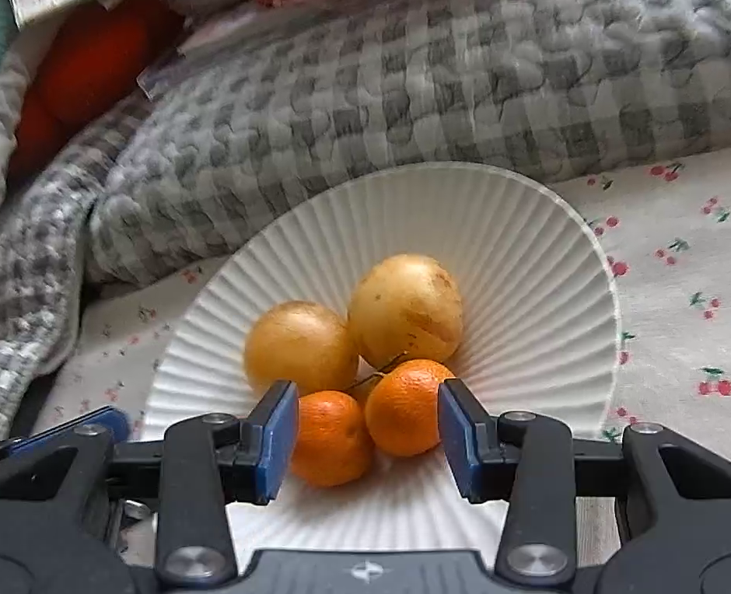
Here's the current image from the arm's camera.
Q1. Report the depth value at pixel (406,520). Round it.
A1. 19 centimetres

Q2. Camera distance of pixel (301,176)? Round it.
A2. 33 centimetres

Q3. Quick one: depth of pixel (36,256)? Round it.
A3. 41 centimetres

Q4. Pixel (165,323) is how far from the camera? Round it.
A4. 37 centimetres

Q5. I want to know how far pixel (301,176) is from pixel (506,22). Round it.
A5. 15 centimetres

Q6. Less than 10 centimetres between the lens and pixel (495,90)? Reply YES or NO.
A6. NO

